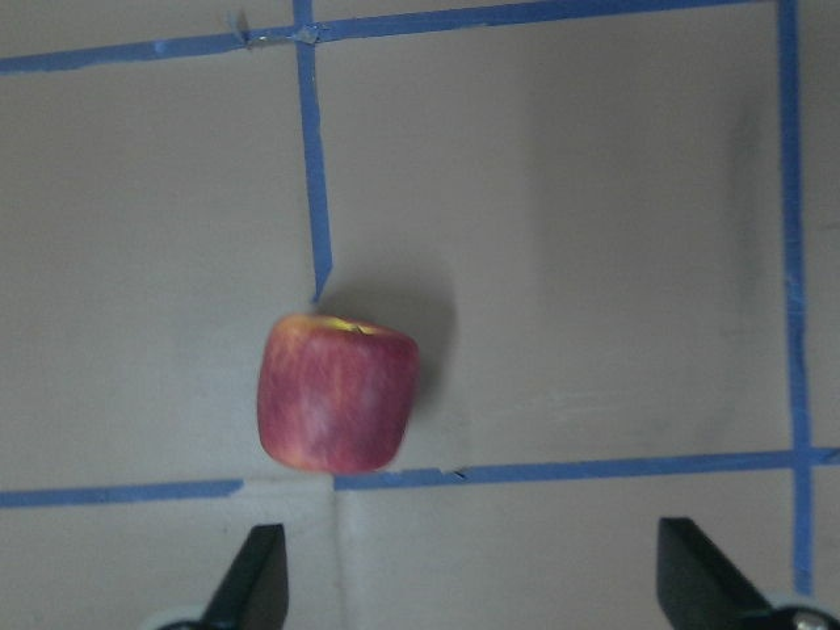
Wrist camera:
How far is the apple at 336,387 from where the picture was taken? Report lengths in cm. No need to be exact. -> 29 cm.
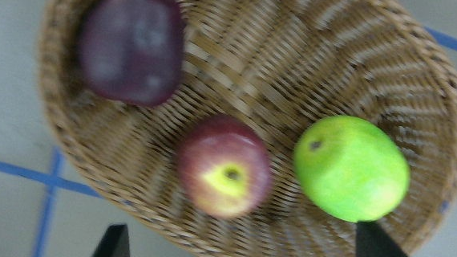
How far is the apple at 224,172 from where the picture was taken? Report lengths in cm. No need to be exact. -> 28 cm.
